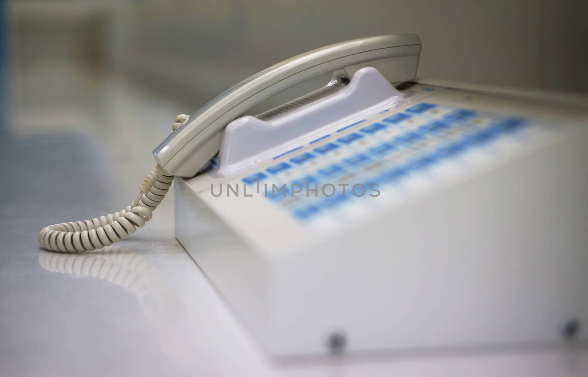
In the depth comparison of the coiled telephone cord near (111,221) and the button panel, the closer one is the button panel.
Ranking the spot at (160,280) and the spot at (486,208) by depth, the farther comes out as the spot at (160,280).
Looking through the camera, the spot at (369,197) is about fifty-five centimetres away.
The spot at (392,211) sits fifty-three centimetres from the camera.
The direct distance between the button panel near (379,155) and the coiled telephone cord near (111,221) works out to twenty-three centimetres.
